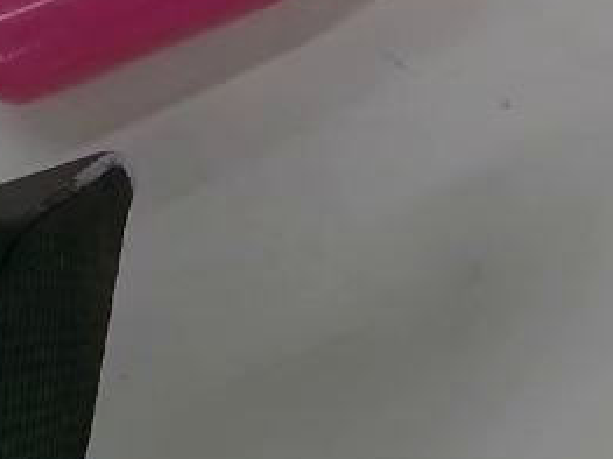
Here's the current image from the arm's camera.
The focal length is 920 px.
1. Tell me the distance from the viewpoint to pixel 33,299. Report lengths in metres.
0.075m
2. Pixel 446,59 and pixel 10,241: distance? Report lengths in metres.
0.110m
3. How far away from the viewer does pixel 10,241 sit? Report lengths in metres.
0.072m
4. Range to pixel 152,129? Report lengths in metres.
0.163m
5. Guess how far pixel 208,57 is from the lens. Report lengths in metres.
0.163m
6. So how far away from us is pixel 504,103 in this picture? Report lengths in metres.
0.166m
7. How much distance separates the camera from pixel 285,210? Report lengths in metres.
0.164m
8. In this picture, how far from the camera is pixel 446,59? Report lengths in metres.
0.166m
